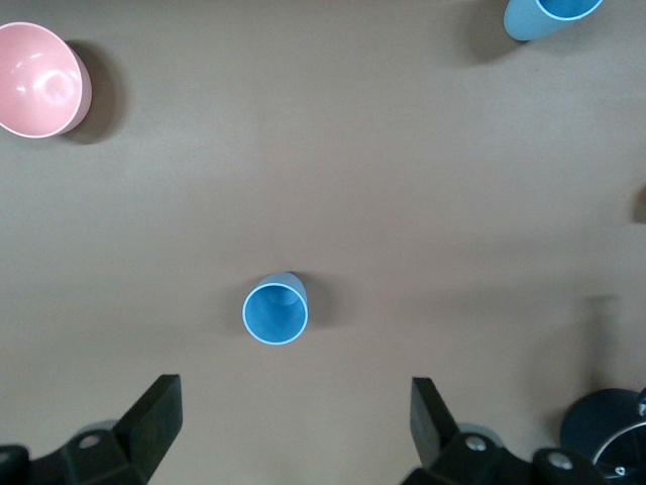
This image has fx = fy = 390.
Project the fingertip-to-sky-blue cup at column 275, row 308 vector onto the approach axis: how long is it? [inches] Measured along the approach axis, the fingertips are short of the sky-blue cup at column 275, row 308 by 15.1 inches.
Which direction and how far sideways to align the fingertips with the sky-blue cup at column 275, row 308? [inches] Lining my fingers up with the sky-blue cup at column 275, row 308 takes a sideways move of 2.2 inches left.
